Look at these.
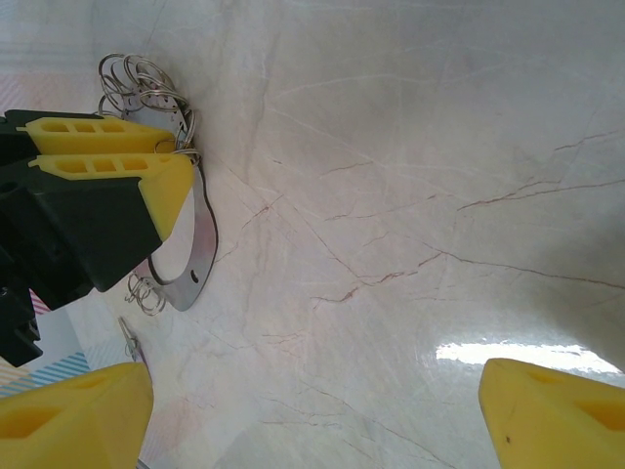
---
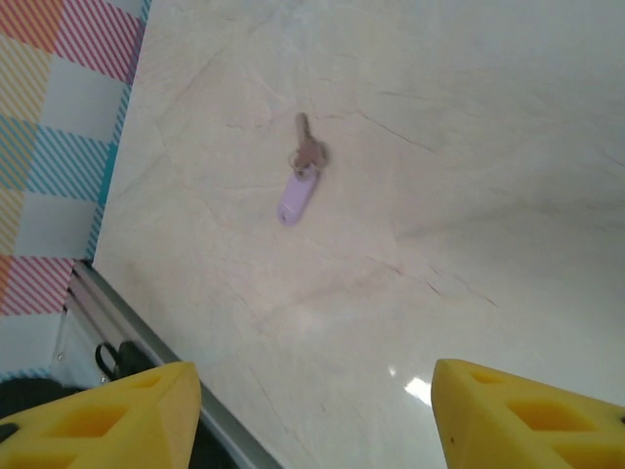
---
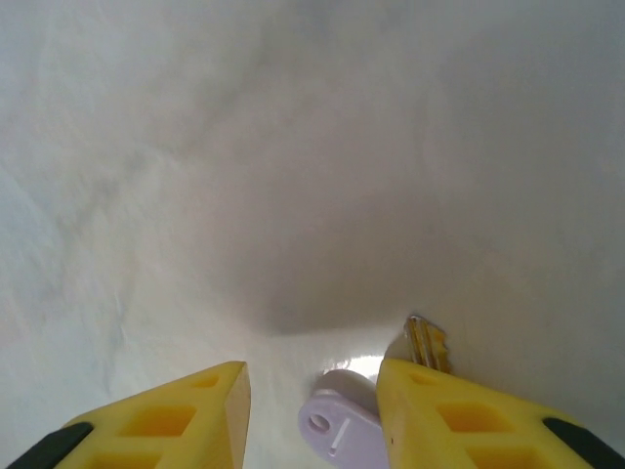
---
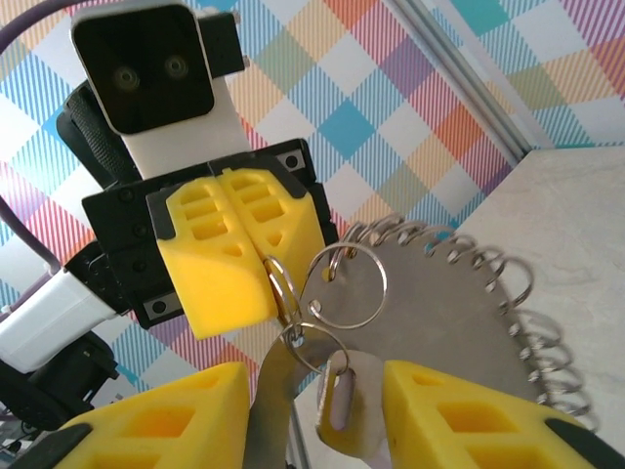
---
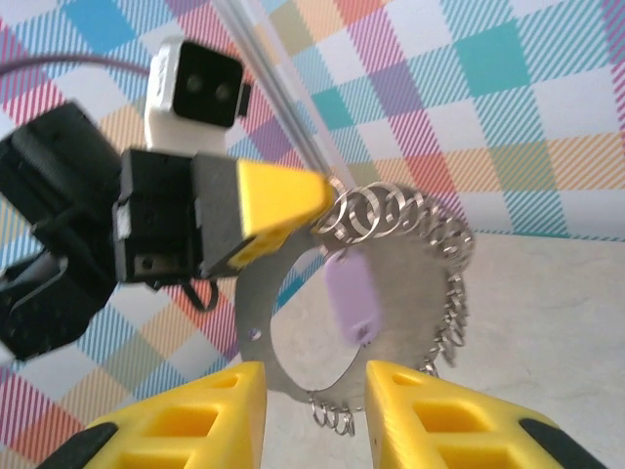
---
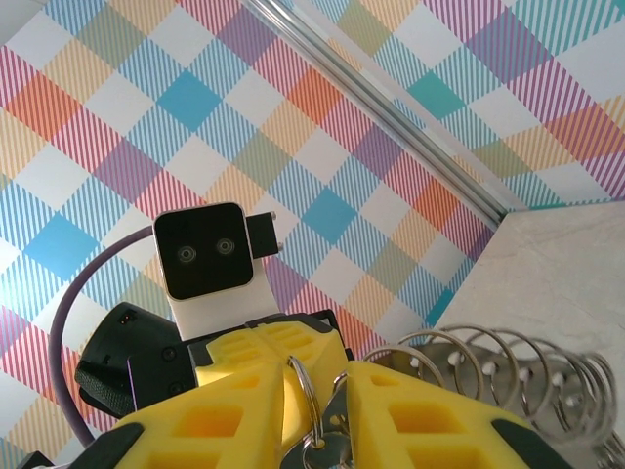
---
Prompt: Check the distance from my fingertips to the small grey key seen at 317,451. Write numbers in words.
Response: Three centimetres

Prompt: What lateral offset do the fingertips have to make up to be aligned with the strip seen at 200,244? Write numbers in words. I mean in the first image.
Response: Left: six centimetres

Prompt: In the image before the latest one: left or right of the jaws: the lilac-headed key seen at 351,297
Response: Right

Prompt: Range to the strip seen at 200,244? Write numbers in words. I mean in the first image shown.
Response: Twenty-two centimetres

